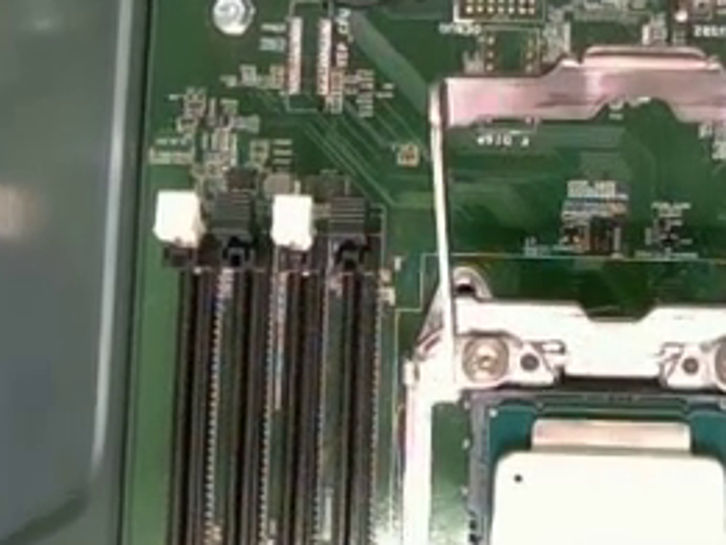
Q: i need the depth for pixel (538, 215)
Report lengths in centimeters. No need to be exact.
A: 21
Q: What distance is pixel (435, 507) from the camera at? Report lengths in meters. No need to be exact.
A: 0.21
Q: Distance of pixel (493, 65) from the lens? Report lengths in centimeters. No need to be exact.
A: 21
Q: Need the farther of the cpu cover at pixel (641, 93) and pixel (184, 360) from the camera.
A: pixel (184, 360)
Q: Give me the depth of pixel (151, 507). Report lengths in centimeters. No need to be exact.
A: 22
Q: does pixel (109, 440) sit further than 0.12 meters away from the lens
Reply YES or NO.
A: YES.
